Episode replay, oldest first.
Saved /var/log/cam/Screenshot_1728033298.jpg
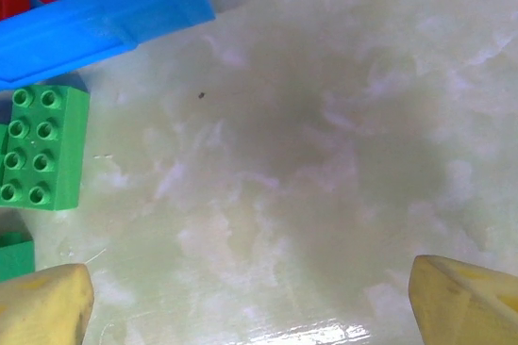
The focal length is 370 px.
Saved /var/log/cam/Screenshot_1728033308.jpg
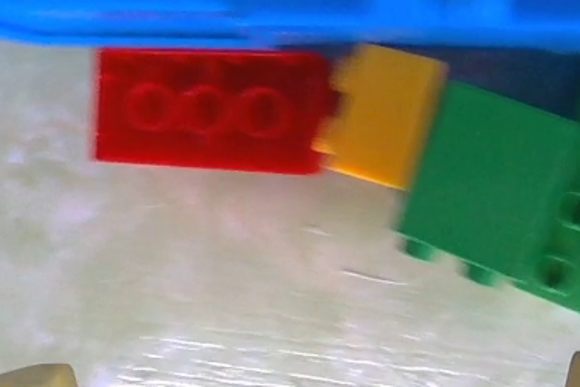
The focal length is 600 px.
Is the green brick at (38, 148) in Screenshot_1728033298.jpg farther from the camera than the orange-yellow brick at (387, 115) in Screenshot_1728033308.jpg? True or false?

true

